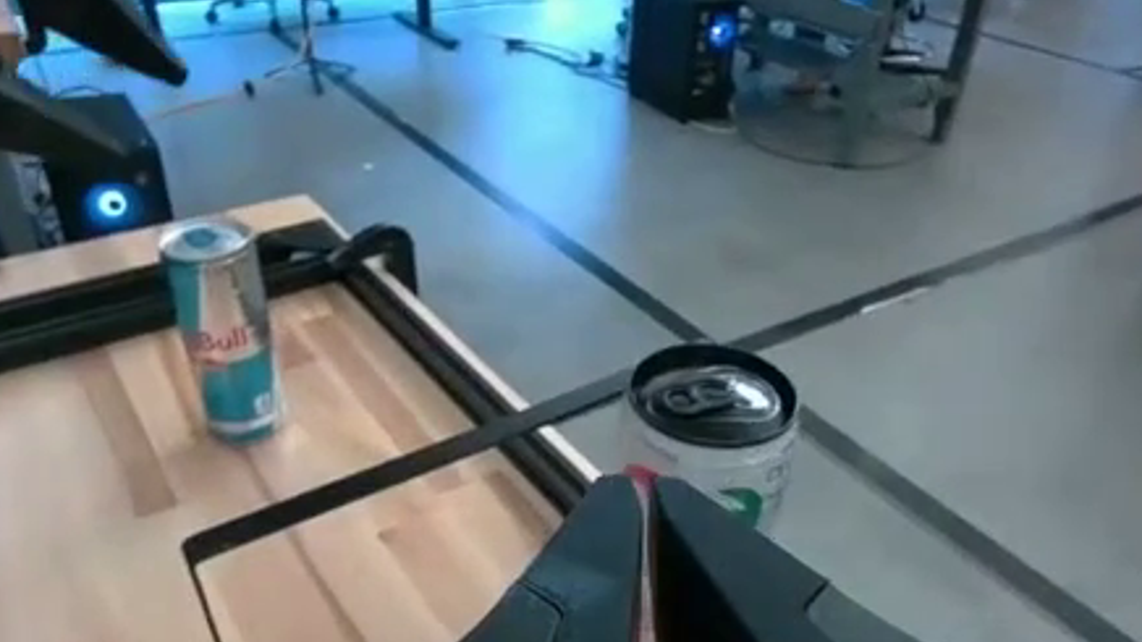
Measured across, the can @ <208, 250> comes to 4.9 cm.
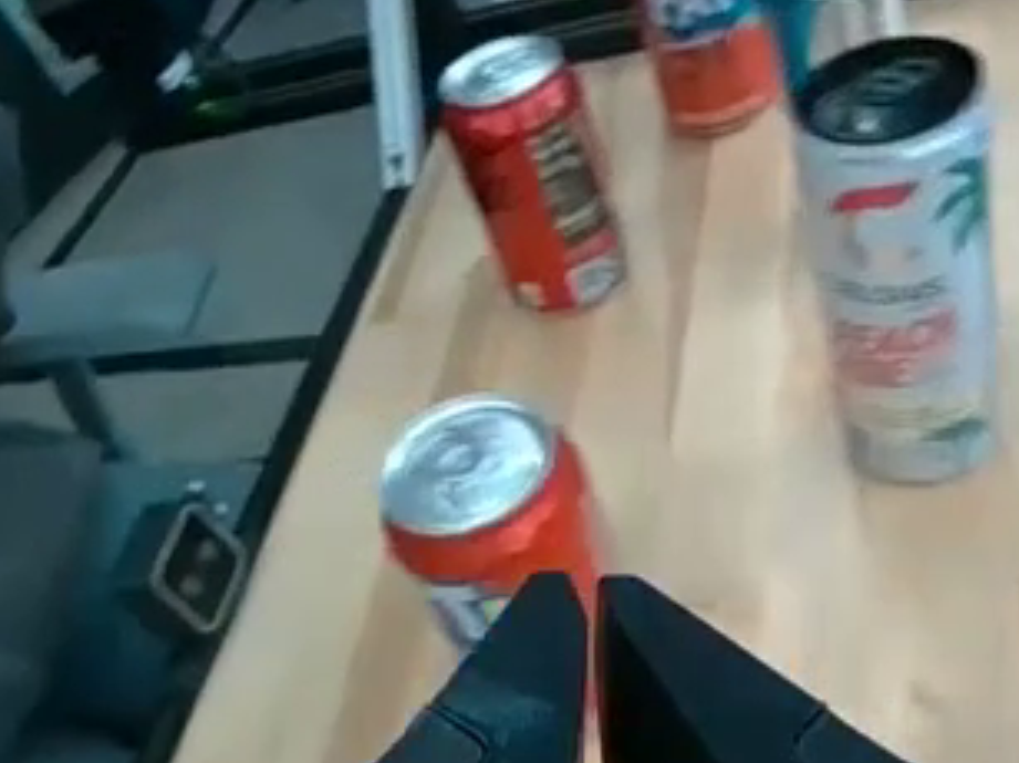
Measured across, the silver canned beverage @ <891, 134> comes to 5.3 cm.
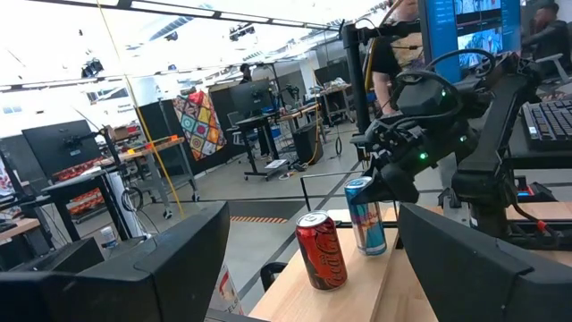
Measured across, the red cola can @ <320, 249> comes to 6.2 cm.
